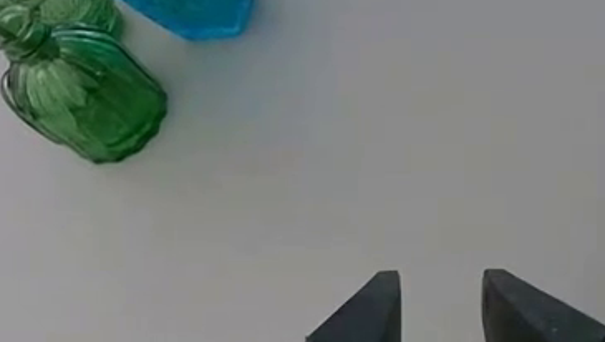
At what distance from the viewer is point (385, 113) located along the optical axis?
28.8 centimetres

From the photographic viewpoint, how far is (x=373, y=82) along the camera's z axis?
301 millimetres

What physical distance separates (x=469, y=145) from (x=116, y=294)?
0.653 ft

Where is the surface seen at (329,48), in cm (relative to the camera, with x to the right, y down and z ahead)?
(1.7, -7.2, 32.5)

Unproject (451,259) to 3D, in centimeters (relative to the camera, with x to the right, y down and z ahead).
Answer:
(6.8, 4.0, 23.6)

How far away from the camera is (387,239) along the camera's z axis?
0.25 meters

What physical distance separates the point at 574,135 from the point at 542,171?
0.080 feet

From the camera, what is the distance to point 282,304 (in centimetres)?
25.7

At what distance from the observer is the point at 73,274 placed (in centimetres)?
31.4

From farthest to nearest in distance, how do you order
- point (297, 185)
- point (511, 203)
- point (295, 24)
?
point (295, 24), point (297, 185), point (511, 203)

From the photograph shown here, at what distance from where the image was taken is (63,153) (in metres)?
0.36

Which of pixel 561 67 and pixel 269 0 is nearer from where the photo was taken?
pixel 561 67

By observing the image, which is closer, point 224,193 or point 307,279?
point 307,279

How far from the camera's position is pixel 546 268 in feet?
0.71

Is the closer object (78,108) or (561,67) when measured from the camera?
(561,67)

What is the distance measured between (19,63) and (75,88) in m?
0.03

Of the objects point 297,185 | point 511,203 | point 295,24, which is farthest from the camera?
point 295,24

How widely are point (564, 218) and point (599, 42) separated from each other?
101mm

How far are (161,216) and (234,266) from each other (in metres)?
0.06

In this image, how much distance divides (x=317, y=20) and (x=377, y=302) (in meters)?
0.28

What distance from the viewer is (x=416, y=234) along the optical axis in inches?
9.79

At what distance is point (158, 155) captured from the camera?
334mm

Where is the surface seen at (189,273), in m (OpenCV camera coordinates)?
(-0.057, 0.053, 0.286)
